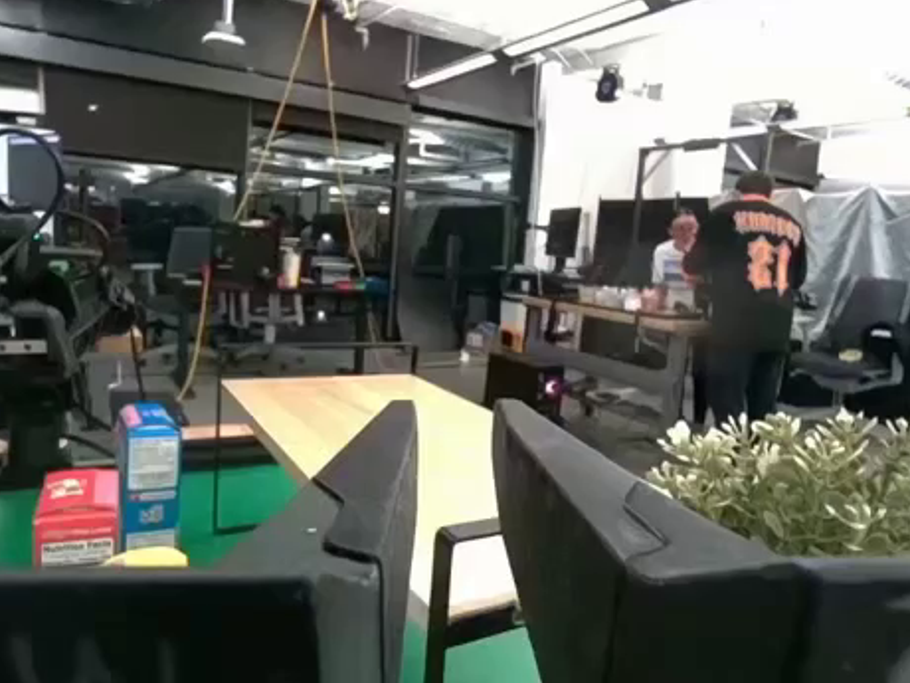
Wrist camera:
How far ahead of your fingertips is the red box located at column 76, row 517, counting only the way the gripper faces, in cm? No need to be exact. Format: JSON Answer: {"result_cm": 20}
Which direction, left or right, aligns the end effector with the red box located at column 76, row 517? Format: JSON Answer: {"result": "left"}
